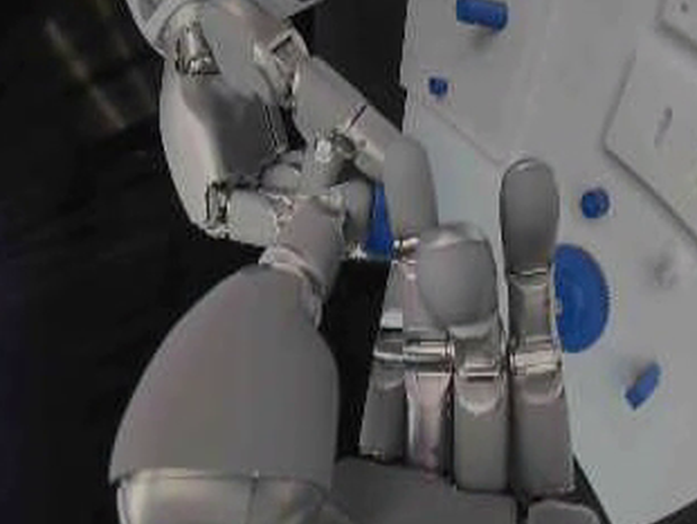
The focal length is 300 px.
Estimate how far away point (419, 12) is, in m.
0.227
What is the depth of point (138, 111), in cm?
94.5
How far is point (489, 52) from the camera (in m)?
0.177
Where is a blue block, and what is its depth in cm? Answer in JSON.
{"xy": [473, 10], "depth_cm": 14.7}
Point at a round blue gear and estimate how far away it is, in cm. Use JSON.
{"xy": [583, 291], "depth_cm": 15.4}
